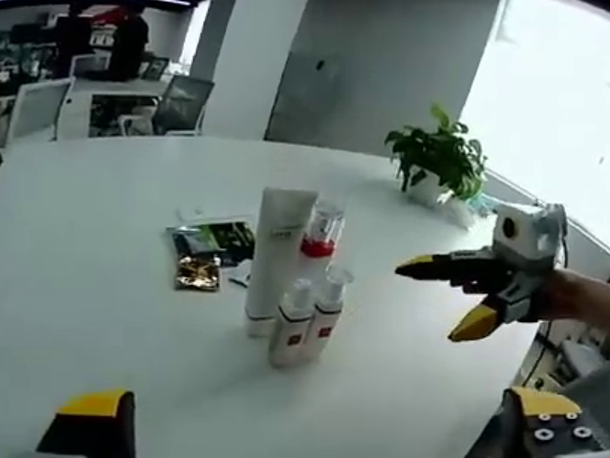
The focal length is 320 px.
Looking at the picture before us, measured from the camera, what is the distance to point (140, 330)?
32.1 cm

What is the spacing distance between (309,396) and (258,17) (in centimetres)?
304.8

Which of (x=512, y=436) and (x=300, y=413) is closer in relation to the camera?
(x=512, y=436)

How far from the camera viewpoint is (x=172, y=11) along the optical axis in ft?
14.98

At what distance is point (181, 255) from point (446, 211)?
961mm

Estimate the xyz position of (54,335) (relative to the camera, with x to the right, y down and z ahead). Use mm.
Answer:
(-288, 113, 264)

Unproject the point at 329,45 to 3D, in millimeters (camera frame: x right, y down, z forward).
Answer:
(250, -2129, 3249)

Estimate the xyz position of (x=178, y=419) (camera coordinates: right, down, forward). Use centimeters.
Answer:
(-12.2, 17.6, 24.3)

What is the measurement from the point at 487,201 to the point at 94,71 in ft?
11.60

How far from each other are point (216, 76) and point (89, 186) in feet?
7.85

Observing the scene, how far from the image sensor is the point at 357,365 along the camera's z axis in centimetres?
36.7

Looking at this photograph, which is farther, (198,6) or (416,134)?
(198,6)

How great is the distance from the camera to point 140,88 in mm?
2232

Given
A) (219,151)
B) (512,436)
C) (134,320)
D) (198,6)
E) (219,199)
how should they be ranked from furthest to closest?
(198,6)
(219,151)
(219,199)
(134,320)
(512,436)

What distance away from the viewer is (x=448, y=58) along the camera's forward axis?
231.0 cm

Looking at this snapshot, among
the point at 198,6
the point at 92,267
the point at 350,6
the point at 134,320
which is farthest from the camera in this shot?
the point at 198,6

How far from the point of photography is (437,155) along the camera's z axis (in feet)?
3.32

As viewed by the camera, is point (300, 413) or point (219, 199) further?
point (219, 199)

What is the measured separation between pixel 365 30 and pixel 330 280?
3432 mm

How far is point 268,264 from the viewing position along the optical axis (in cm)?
32.2

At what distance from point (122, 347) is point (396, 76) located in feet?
10.09

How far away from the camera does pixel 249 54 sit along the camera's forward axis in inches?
103.19

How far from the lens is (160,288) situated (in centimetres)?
39.3
